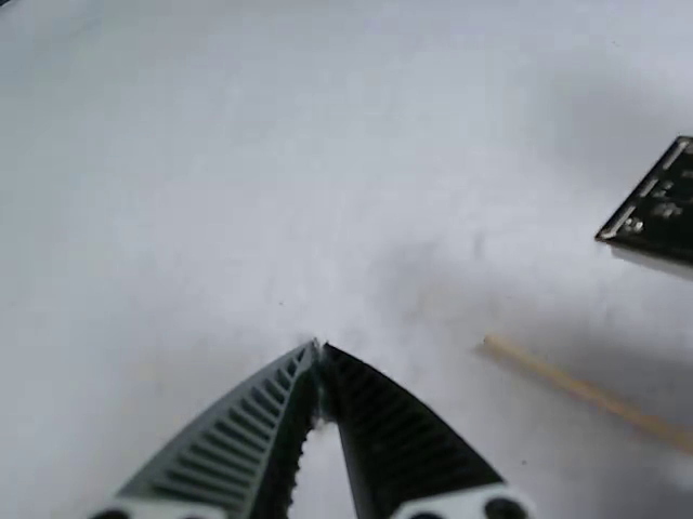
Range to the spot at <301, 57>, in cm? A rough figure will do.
35

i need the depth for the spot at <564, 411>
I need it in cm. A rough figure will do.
19

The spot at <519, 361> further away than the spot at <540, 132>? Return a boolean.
false

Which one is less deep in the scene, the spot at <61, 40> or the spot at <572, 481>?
spot at <572, 481>

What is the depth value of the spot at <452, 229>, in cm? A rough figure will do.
24

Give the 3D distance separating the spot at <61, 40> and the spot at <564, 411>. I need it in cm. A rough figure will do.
46

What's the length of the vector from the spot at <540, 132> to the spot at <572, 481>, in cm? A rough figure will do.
18

